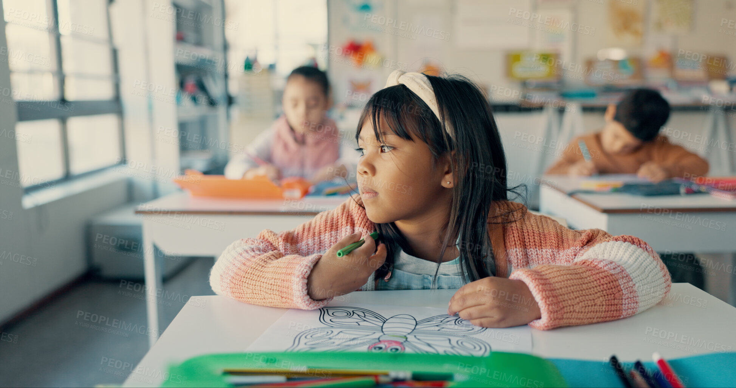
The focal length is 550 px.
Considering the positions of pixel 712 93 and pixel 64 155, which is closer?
pixel 64 155

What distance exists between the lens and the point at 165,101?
3.64 m

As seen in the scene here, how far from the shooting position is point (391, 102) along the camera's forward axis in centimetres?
101

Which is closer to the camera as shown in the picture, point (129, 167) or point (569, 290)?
point (569, 290)

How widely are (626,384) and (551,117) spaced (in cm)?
426

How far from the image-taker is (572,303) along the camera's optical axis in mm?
814

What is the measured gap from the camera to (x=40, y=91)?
2762 millimetres

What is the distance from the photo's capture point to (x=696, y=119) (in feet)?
15.7

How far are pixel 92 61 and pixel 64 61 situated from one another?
398 mm

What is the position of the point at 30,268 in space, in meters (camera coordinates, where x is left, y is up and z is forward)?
(1.47, -0.32, 2.38)

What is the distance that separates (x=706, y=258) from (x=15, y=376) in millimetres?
3482

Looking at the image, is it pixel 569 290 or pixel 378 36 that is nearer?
pixel 569 290

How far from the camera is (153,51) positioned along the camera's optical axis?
141 inches

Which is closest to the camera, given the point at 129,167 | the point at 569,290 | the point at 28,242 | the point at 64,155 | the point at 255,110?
the point at 569,290

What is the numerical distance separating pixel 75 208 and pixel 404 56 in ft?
12.5

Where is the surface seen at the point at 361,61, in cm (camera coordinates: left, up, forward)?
(6, 140, 578)

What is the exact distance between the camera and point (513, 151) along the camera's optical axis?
10.2 feet

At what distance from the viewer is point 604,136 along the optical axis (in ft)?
8.86

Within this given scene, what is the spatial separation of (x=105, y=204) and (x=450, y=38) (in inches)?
152

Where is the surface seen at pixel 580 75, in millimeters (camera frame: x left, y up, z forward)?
(-2178, 1211, 5609)

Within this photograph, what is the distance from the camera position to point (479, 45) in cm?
568

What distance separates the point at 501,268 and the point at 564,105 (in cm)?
389

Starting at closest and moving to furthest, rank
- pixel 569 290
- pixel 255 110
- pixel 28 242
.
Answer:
pixel 569 290 < pixel 28 242 < pixel 255 110
